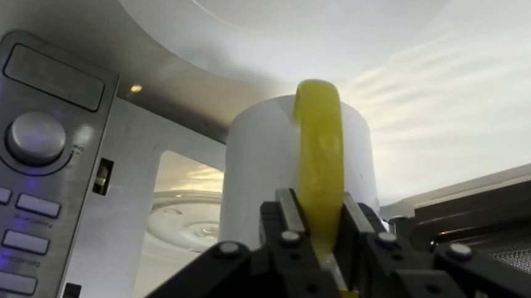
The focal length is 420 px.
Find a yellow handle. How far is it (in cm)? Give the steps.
Location: (317, 101)
Endpoints: (299, 171), (343, 169)
Size in the image = √((343 - 299)² + (171 - 169)²) = 44 px
Physical size ≈ 1.6 cm
Depth = focal length × physical size / size in the image = 420 × 1.6 / 44 = 15.3 cm
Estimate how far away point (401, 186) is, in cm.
45.5
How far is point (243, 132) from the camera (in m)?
0.198
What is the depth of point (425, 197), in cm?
45.9
